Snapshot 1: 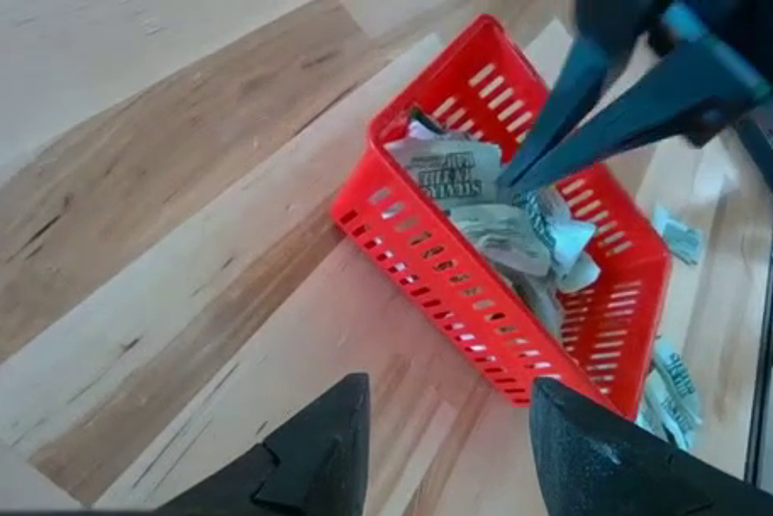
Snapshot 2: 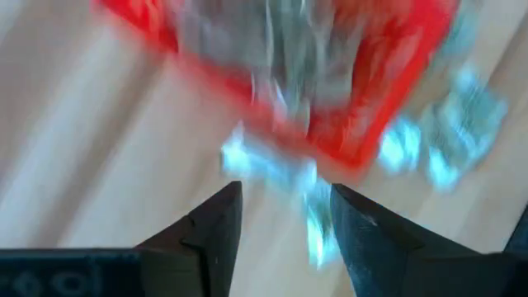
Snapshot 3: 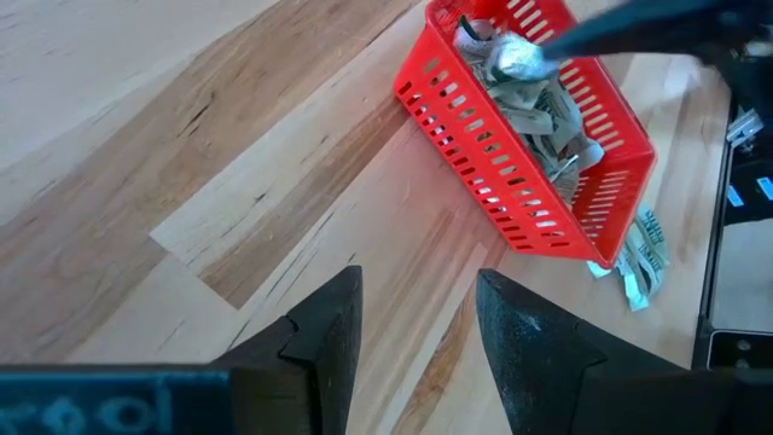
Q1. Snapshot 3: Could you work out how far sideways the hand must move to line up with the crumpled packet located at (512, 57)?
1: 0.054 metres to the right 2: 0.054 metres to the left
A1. 1

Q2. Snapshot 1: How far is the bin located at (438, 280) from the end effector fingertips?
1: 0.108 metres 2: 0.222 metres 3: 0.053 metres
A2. 1

